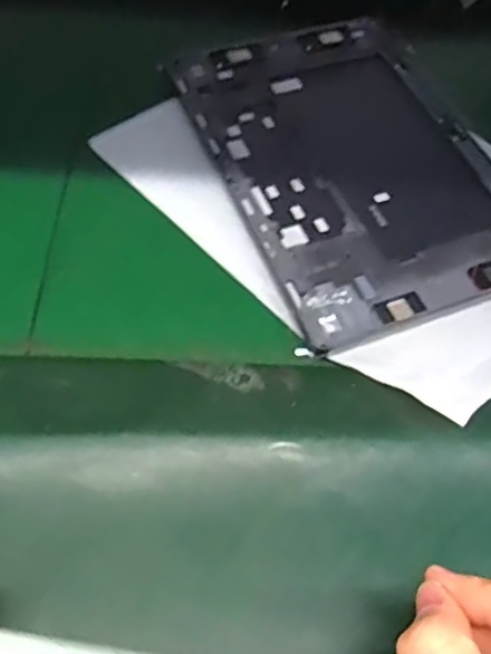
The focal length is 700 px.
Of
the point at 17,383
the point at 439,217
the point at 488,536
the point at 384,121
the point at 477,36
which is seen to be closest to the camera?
the point at 488,536

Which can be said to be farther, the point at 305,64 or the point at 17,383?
the point at 305,64

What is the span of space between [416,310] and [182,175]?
16.3 cm

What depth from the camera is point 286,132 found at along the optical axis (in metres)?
0.45

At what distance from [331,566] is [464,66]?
1.243ft

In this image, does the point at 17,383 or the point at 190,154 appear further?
the point at 190,154

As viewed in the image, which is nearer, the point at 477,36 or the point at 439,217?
the point at 439,217

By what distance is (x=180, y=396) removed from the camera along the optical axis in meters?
0.34

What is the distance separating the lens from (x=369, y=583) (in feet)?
0.99

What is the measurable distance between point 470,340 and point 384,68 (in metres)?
0.23

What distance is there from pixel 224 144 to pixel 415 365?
19.3 centimetres

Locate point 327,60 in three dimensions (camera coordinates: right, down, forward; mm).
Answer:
(59, -192, 495)

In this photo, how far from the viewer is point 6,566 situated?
1.016 ft

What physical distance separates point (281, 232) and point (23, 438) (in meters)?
0.18

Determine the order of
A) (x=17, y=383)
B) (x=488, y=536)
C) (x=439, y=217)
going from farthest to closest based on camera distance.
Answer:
(x=439, y=217)
(x=17, y=383)
(x=488, y=536)

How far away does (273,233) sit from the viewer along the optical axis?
1.323 ft

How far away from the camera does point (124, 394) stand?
0.34 m

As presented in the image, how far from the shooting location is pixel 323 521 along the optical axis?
312 mm

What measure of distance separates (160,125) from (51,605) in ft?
0.93

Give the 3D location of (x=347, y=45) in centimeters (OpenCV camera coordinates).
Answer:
(7.5, -20.8, 50.5)

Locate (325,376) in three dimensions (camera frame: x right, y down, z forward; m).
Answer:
(0.040, 0.024, 0.347)

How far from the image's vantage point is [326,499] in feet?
1.03

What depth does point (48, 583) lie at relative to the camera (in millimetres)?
307
